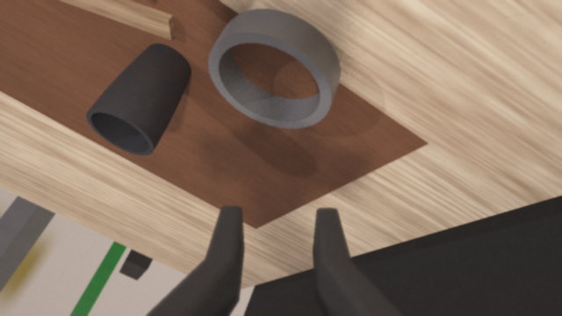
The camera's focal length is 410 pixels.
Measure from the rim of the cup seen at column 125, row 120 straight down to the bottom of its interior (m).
0.072 m
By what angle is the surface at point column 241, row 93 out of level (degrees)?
90 degrees
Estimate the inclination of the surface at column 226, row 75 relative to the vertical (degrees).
0 degrees
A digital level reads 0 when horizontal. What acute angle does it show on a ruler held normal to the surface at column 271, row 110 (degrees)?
0 degrees
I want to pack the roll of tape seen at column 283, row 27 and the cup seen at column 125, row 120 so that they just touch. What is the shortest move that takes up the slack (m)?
0.034 m
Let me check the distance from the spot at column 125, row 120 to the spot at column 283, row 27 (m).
0.128 m
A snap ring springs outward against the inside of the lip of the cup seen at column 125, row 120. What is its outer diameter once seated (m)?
0.047 m
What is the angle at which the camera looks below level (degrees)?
30 degrees
